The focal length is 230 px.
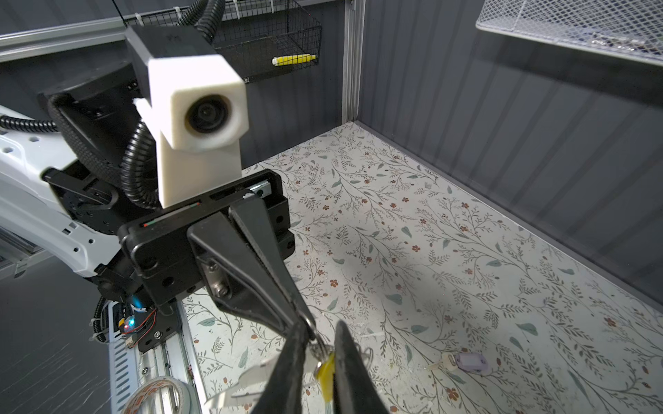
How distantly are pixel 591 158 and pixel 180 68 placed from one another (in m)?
0.659

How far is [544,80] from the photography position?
1.453ft

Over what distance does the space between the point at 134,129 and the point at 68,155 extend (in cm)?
11.3

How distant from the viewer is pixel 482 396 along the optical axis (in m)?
0.350

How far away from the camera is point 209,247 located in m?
0.120

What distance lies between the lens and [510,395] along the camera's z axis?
349mm

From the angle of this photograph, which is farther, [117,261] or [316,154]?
[316,154]

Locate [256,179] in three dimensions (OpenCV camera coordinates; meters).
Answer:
(-0.047, -0.017, 0.171)

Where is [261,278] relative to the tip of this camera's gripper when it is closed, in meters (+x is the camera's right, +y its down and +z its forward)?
(-0.030, -0.016, 0.019)

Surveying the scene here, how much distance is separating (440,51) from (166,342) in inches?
32.92

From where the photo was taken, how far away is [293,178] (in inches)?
27.52

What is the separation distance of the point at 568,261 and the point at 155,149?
721mm

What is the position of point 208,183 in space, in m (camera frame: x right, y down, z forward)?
(-0.074, -0.012, 0.152)

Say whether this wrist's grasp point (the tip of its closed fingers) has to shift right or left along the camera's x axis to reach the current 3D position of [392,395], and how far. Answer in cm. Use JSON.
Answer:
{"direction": "right", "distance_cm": 10.9}

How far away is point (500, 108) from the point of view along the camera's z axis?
20.48 inches

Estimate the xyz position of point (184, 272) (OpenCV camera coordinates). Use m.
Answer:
(-0.083, 0.039, 0.141)

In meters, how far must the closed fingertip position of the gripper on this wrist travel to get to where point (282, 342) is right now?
0.370

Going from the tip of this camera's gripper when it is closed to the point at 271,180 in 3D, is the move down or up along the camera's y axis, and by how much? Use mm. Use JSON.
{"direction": "up", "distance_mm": 67}

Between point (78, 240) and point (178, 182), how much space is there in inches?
13.22

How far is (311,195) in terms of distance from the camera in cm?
65.1

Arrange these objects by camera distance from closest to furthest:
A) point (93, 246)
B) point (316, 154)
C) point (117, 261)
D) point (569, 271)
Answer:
point (93, 246) → point (117, 261) → point (569, 271) → point (316, 154)

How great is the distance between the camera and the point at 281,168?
2.413 feet

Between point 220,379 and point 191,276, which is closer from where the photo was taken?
point 191,276

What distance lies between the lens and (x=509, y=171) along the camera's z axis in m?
0.561

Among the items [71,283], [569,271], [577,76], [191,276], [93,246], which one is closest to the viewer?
[191,276]

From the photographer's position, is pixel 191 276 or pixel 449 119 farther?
pixel 449 119

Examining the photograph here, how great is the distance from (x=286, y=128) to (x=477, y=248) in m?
0.657
